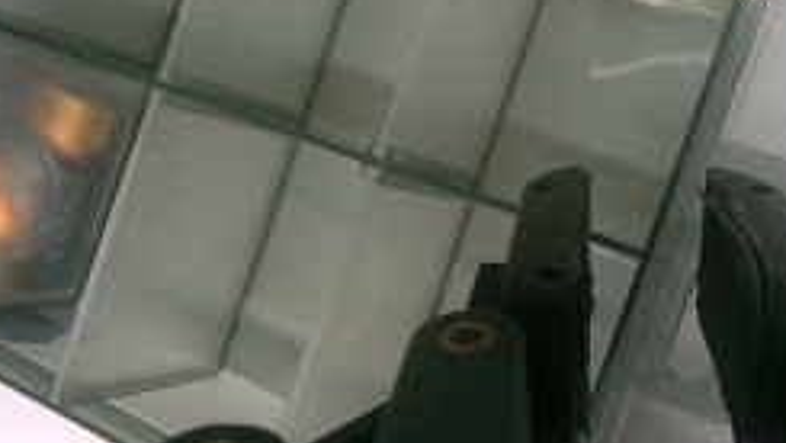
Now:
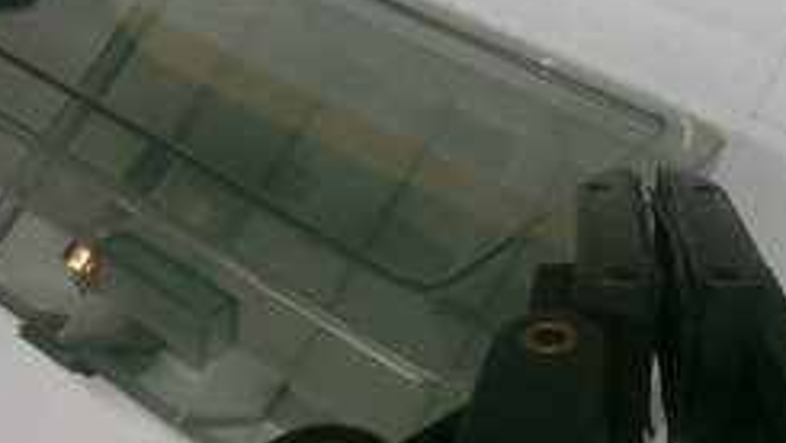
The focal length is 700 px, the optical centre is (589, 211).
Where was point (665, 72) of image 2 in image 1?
out of view
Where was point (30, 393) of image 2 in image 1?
out of view
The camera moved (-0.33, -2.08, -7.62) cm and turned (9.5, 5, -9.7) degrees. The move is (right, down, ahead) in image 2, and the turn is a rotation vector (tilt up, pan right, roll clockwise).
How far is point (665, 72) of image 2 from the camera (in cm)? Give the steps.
Same point in image 1: out of view, so can't triangulate
Estimated depth ≈ 24.4 cm
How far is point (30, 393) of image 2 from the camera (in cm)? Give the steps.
Same point in image 1: out of view, so can't triangulate
Estimated depth ≈ 24.2 cm
